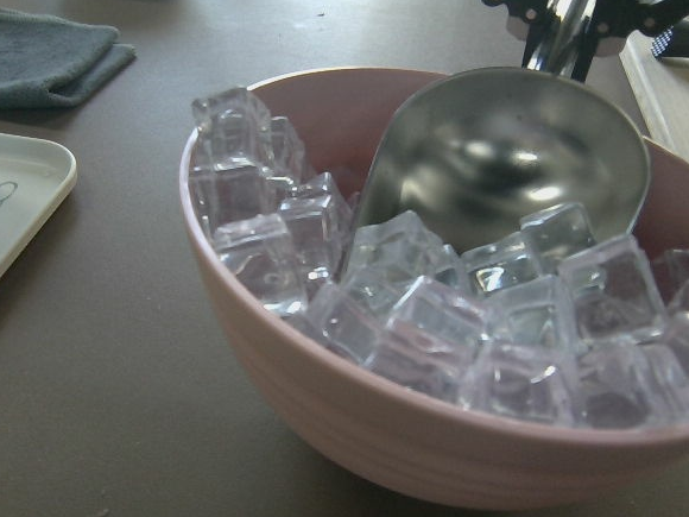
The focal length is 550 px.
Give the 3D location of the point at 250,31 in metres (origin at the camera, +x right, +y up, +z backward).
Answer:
(-0.083, 0.198, -0.484)

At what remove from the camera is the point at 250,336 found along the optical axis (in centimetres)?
12.9

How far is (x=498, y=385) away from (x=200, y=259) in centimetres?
7.5

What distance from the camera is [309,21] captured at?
1.657 ft

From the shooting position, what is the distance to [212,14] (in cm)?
50.2

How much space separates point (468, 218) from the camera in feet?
0.756

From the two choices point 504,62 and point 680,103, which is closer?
point 680,103

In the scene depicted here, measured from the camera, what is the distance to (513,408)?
0.118 m

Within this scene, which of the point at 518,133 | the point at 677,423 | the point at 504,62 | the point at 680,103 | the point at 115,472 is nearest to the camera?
the point at 677,423

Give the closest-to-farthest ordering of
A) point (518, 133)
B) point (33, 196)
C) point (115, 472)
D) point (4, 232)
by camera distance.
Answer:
point (115, 472), point (518, 133), point (4, 232), point (33, 196)

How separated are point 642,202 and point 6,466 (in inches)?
10.15

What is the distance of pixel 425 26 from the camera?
512mm

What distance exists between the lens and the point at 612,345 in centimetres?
12.6

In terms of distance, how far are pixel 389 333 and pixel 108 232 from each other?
0.224 metres

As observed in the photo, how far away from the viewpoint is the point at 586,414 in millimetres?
116

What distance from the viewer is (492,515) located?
209 millimetres

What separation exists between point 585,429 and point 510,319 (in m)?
0.039

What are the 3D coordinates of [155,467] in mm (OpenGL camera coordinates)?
(-74, -81, -212)

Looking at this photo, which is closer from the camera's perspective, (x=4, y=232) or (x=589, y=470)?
(x=589, y=470)

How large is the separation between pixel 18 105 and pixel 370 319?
1.148ft

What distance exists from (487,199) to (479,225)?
1.2 cm

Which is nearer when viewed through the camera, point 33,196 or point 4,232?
point 4,232

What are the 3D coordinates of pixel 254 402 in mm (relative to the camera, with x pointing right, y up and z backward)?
(-38, -61, -235)
